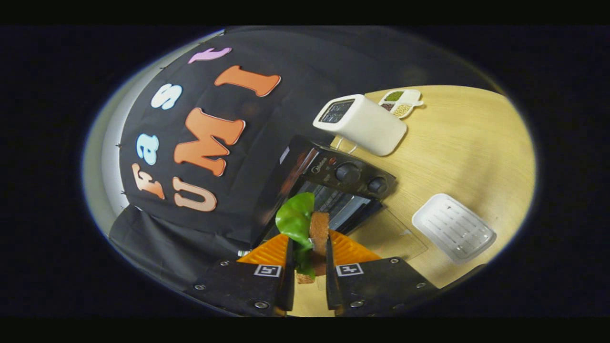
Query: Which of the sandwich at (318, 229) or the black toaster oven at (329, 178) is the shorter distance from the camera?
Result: the sandwich
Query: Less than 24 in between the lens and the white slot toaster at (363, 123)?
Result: yep
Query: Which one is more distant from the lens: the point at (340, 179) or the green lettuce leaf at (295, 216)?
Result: the point at (340, 179)
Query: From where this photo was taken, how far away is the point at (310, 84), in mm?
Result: 537 mm
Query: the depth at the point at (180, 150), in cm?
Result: 54.9 cm
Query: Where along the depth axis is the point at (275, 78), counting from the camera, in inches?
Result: 19.8 in
